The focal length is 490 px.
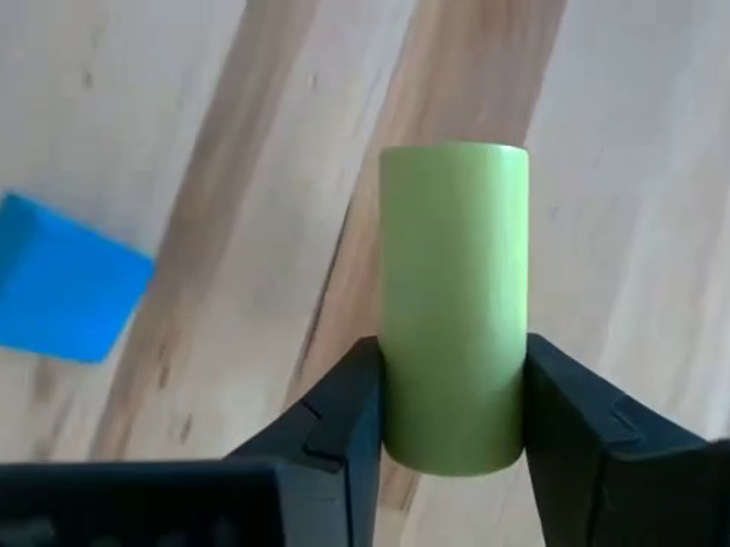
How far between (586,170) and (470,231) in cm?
8.1

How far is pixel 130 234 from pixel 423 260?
86mm

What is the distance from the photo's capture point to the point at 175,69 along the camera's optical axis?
0.443 ft

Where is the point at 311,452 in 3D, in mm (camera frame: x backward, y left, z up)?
(-62, 7, -22)

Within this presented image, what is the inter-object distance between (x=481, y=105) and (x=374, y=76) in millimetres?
32

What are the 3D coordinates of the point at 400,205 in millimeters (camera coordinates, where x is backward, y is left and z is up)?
(-89, -7, 12)

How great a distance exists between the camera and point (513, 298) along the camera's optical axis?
0.293 ft

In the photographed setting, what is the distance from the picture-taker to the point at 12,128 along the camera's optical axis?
13.1cm

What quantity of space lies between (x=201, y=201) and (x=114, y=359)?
47 mm

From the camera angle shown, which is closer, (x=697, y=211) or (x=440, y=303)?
(x=440, y=303)

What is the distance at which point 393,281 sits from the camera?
9.2cm

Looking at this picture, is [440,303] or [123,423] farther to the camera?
[123,423]

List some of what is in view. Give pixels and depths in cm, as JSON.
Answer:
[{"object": "green cylinder", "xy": [453, 304], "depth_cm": 8.6}]

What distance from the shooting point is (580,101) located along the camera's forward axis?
146 mm

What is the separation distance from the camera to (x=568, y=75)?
14.5 centimetres

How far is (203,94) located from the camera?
136 mm

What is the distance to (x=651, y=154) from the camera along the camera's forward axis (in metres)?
0.148
